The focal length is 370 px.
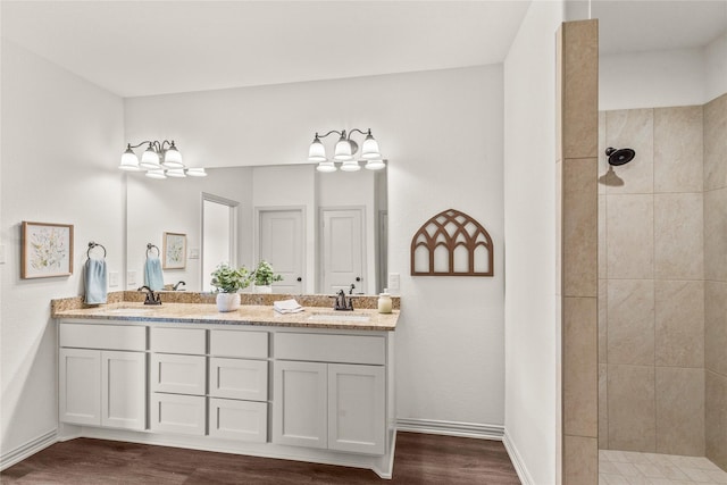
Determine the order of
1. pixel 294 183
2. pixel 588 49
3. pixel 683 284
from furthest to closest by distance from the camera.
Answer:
pixel 294 183 → pixel 683 284 → pixel 588 49

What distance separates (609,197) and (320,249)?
191cm

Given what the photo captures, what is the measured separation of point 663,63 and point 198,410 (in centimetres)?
346

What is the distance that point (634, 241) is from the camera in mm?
2234

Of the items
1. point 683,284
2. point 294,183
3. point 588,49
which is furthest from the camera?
point 294,183

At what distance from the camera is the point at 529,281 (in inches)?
78.9

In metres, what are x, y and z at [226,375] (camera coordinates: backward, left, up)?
(-2.35, 0.86, -0.84)

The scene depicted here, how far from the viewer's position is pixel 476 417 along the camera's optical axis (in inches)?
103

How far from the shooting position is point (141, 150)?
3.13 meters

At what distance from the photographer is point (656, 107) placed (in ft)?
7.06

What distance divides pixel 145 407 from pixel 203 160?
6.05 ft

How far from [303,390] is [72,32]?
2551mm

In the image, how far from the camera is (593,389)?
1.49 m

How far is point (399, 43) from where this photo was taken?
7.71ft

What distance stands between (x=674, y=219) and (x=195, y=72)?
326 centimetres

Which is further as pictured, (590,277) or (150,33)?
(150,33)

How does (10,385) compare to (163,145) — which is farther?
(163,145)

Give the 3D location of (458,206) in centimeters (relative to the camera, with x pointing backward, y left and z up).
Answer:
(-266, -68, 26)

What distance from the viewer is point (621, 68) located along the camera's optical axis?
2.17 meters

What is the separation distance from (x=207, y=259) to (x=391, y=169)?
5.30 ft

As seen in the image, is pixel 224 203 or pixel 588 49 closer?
pixel 588 49

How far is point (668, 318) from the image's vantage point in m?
2.18

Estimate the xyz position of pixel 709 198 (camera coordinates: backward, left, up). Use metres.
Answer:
(-2.08, -1.93, 0.25)
